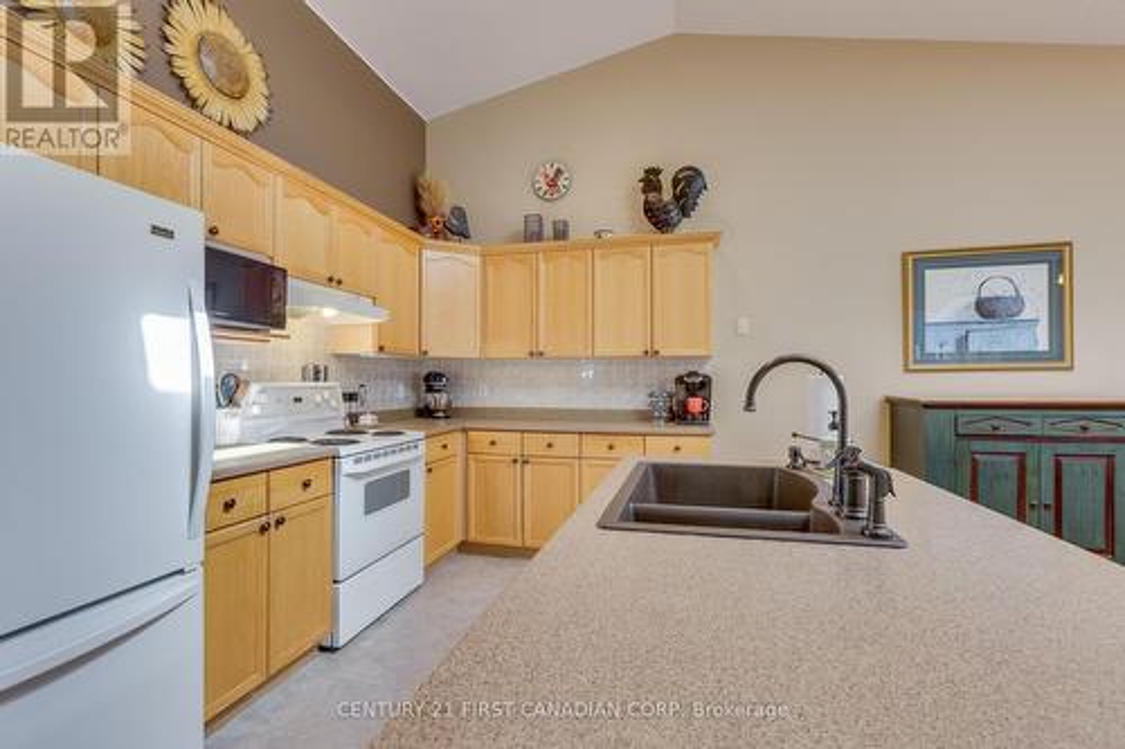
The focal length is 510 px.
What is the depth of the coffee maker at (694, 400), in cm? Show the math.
Opposite edges: (691, 370), (691, 423)
Real span ~ 35.7 cm
Span in the image = 423 - 370 = 53 px
Depth = focal length * real span / span in the image = 510 * 35.7 / 53 = 343.5 cm
